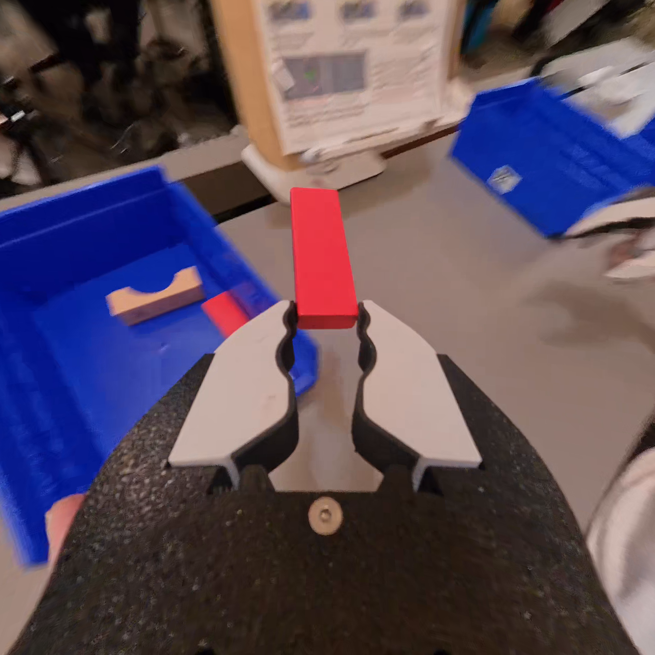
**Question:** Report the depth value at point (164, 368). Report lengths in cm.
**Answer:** Estimated at 30.8 cm.

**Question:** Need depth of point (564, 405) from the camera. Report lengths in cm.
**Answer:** I'd estimate 35.9 cm.

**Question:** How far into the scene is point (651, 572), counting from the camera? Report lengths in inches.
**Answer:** It's roughly 11.7 in from the lens.

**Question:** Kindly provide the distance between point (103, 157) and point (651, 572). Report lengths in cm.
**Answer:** About 216.9 cm apart.

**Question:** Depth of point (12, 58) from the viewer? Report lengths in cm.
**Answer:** Around 165.4 cm.

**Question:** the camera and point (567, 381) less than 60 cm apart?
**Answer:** yes

